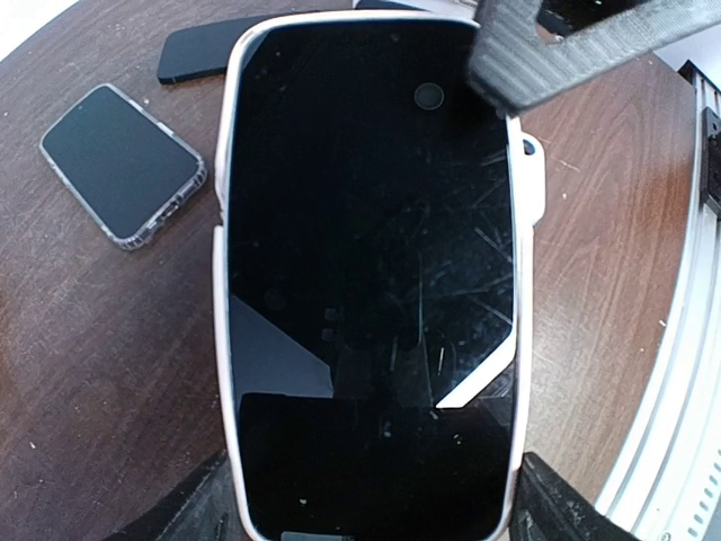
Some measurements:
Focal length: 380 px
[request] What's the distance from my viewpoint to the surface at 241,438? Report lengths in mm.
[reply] Approx. 84 mm
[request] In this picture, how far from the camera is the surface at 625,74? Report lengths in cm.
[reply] Approx. 32.1 cm
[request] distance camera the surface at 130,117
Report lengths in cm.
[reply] Approx. 21.4 cm
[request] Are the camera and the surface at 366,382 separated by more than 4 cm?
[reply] Yes
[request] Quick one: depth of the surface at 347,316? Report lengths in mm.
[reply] Approx. 84 mm
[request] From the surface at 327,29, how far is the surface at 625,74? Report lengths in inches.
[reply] Approx. 16.5 in
